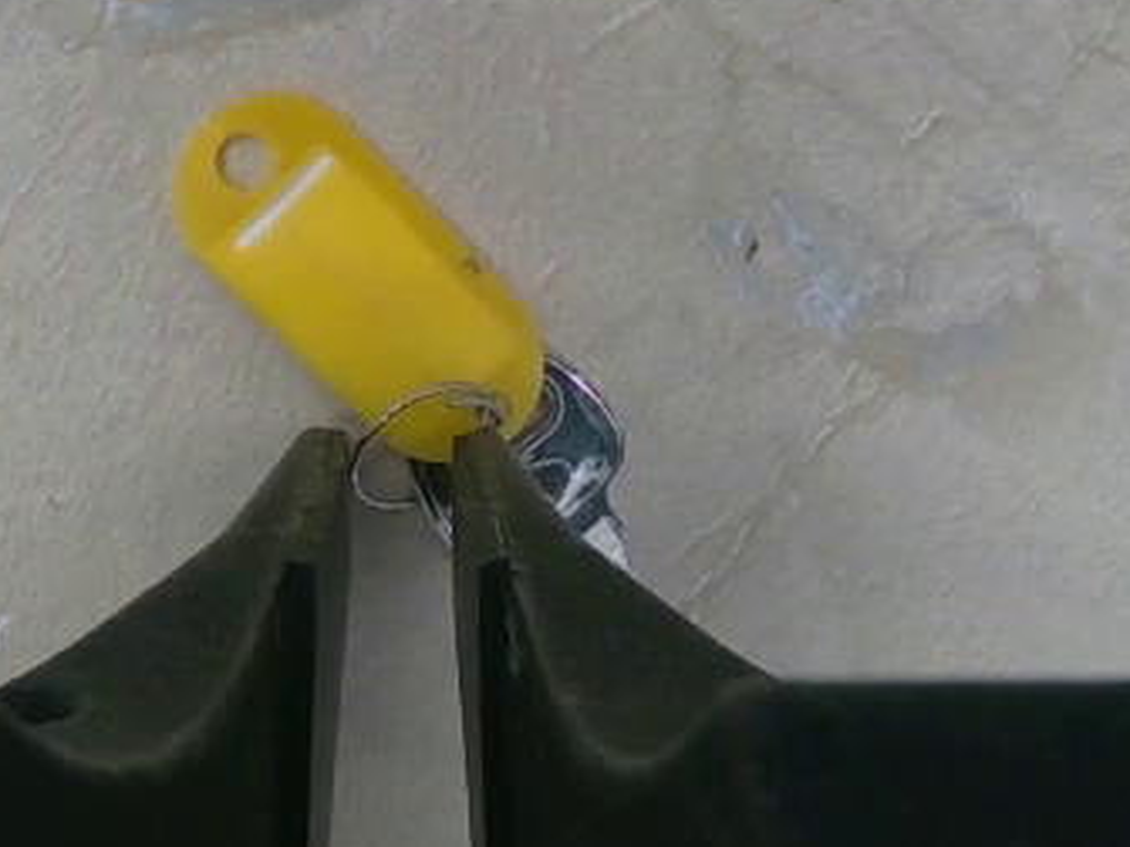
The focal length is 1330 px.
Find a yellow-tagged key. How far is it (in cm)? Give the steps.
Location: (295, 207)
Edges: (207, 123), (515, 430)
Apparent span = √((515 - 207)² + (430 - 123)²) = 435 px
Actual span ≈ 4.8 cm
Distance = focal length × actual span / apparent span = 1330 × 4.8 / 435 = 14.7 cm
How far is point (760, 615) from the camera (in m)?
0.169
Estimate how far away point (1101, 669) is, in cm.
18.2
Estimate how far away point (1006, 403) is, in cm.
17.2
